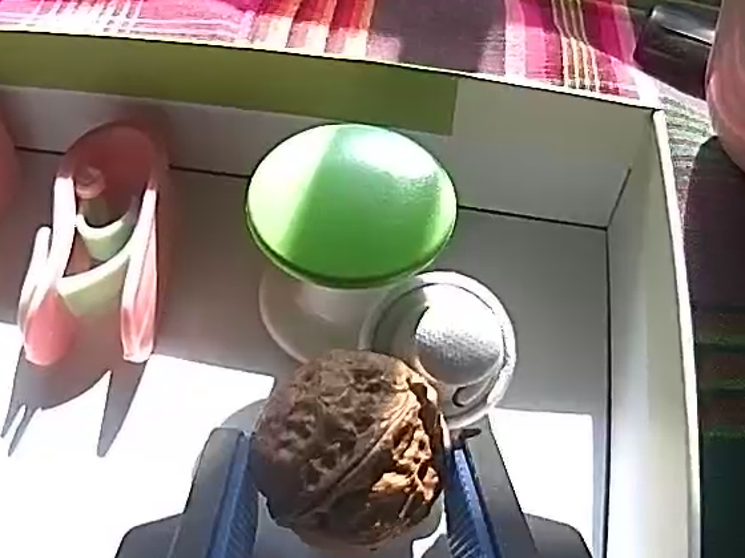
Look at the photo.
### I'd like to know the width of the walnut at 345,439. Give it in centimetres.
3 cm

